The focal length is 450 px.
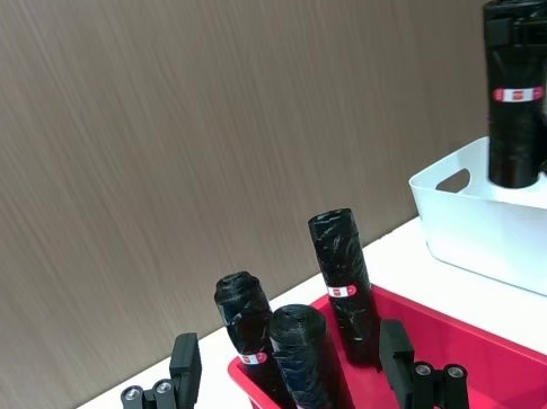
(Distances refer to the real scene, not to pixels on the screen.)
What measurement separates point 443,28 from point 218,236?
18.84 inches

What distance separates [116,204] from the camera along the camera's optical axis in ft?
1.716

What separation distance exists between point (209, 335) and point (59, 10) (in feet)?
1.429

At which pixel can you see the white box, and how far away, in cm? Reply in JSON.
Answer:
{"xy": [496, 227], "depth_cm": 49.2}

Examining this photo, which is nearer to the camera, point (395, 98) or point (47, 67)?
point (47, 67)

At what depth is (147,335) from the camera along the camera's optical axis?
57.3 centimetres

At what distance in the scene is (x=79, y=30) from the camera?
1.541 ft

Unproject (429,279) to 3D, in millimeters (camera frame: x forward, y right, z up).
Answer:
(582, 203, -99)

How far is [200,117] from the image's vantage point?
0.548 m

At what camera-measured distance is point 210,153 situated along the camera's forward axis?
56.3 centimetres

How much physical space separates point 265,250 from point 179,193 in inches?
5.94

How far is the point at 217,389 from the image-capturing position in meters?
0.514

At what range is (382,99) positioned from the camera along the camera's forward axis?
2.190 feet

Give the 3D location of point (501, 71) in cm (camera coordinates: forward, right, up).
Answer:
(35.2, 18.3, 10.7)

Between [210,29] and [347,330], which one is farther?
[210,29]

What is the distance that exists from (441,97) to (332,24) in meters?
0.237

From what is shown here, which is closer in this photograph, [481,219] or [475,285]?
[481,219]

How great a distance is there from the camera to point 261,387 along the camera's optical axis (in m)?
0.402
